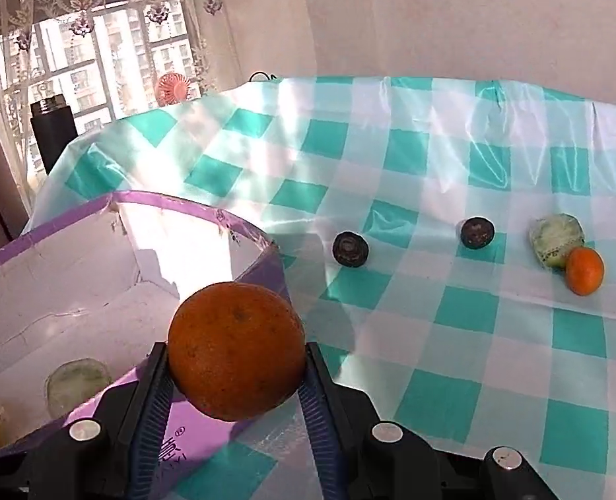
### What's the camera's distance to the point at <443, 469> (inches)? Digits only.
3

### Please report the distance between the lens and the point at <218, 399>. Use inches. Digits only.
4

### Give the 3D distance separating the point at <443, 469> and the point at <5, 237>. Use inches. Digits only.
37

